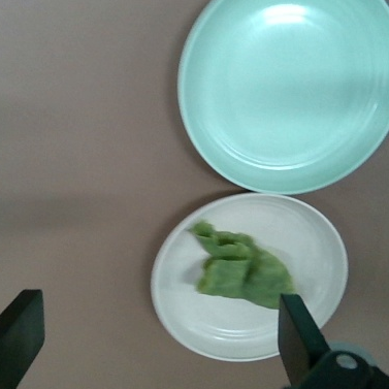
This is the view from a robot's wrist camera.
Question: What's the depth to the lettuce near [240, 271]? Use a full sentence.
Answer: Along the camera's viewing axis, the lettuce near [240, 271] is 38.7 centimeters out.

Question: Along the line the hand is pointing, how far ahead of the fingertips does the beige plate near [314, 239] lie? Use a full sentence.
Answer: Along where the gripper points, the separation between its tips and the beige plate near [314, 239] is 23.9 centimeters.

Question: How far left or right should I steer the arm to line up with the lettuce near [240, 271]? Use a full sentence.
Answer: For the fingers to line up with the lettuce near [240, 271], the hand should shift 6.2 centimeters right.

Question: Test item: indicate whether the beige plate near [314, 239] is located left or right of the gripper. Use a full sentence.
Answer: To grasp the beige plate near [314, 239], the jaws have to slide right.

